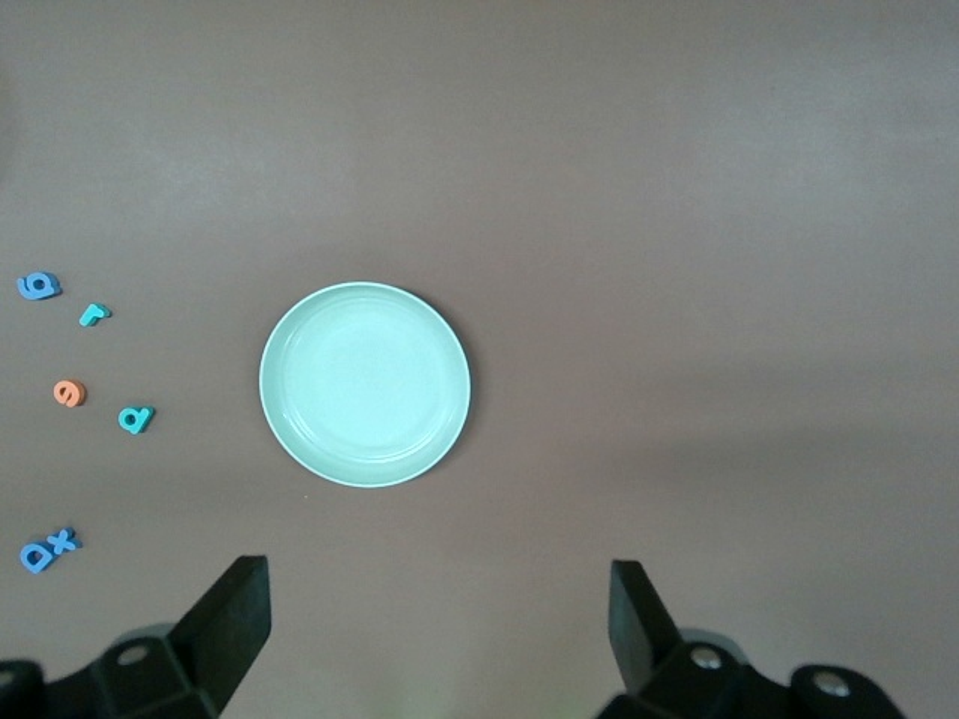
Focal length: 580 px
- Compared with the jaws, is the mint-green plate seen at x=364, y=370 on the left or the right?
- left
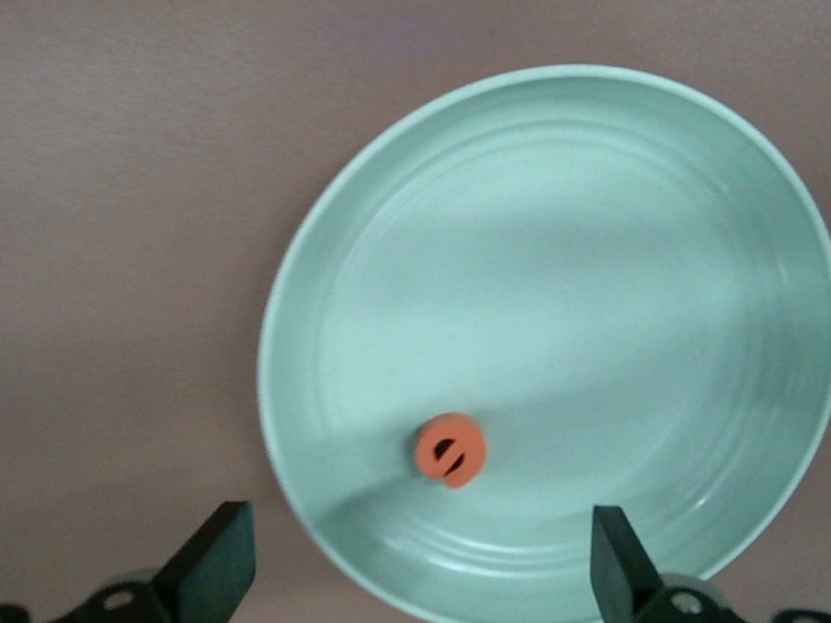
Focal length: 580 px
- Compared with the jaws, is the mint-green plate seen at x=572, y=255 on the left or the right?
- right
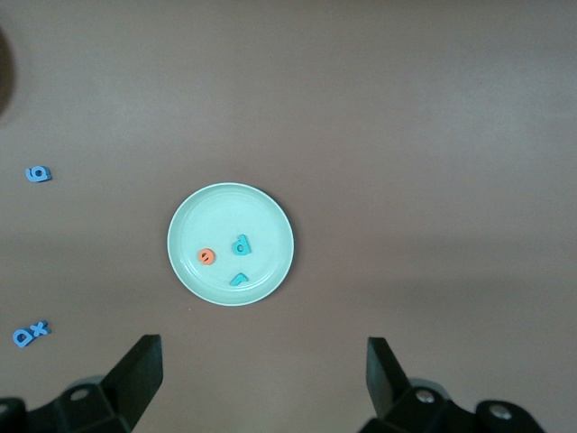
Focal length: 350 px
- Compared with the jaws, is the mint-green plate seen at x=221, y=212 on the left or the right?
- left
